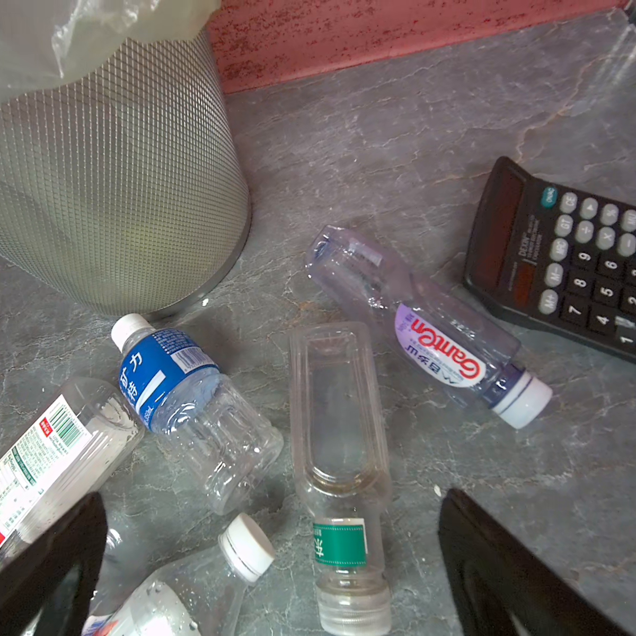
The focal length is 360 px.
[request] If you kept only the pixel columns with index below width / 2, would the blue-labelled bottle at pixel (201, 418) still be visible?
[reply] yes
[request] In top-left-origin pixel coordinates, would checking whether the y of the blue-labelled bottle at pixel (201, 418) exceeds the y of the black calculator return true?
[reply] yes
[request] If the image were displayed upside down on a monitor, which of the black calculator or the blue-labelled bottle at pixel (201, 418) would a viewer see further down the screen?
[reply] the black calculator
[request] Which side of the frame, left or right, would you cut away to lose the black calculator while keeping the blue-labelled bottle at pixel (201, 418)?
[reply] right
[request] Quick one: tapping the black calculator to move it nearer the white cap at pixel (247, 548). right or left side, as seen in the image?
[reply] right
